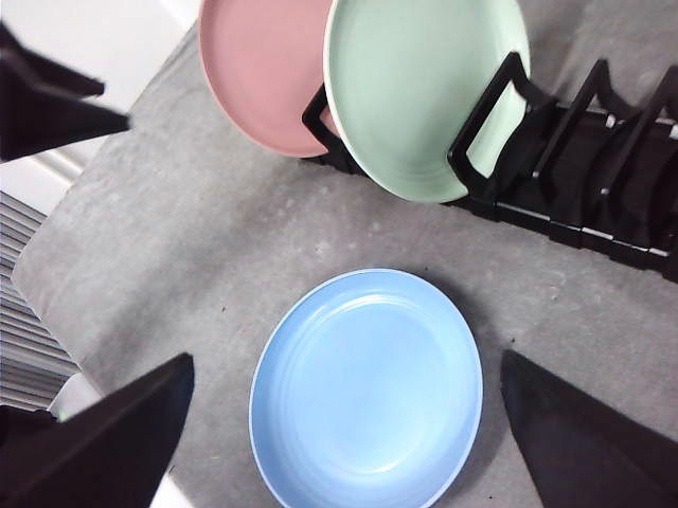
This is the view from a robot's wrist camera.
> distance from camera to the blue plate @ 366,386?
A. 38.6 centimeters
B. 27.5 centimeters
A. 38.6 centimeters
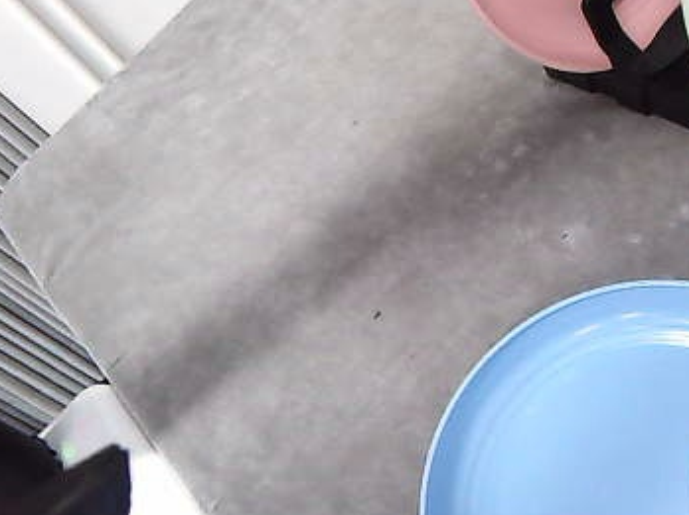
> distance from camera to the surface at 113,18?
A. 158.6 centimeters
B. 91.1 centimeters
A. 158.6 centimeters
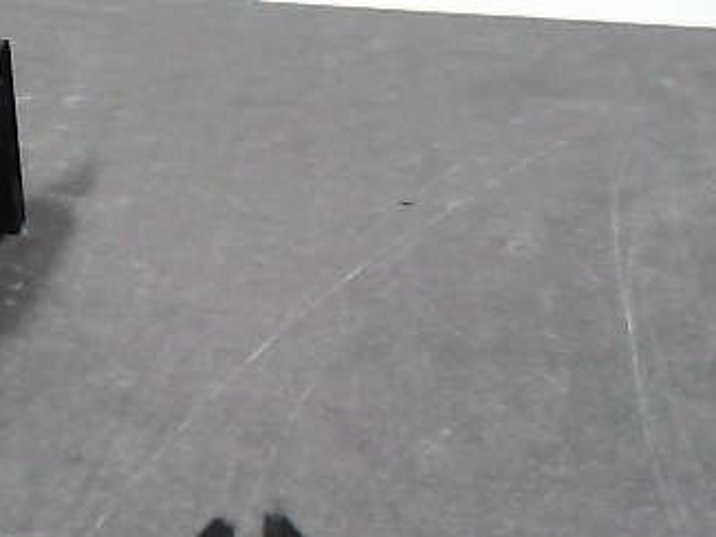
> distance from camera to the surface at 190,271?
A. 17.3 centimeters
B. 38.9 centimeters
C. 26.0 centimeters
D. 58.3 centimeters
B. 38.9 centimeters
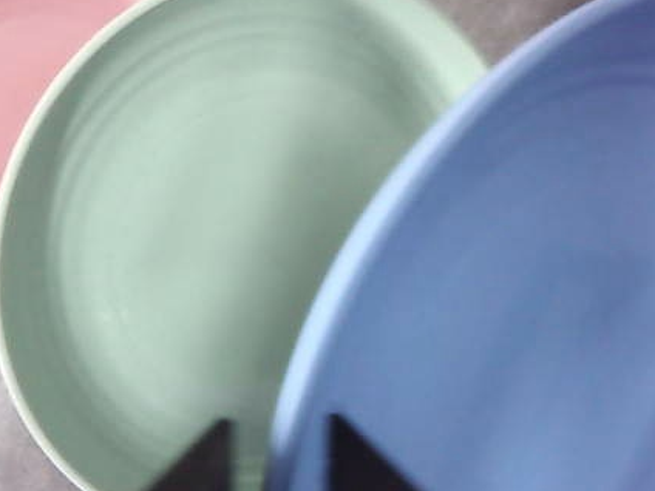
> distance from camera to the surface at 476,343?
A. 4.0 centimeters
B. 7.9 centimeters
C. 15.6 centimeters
C. 15.6 centimeters
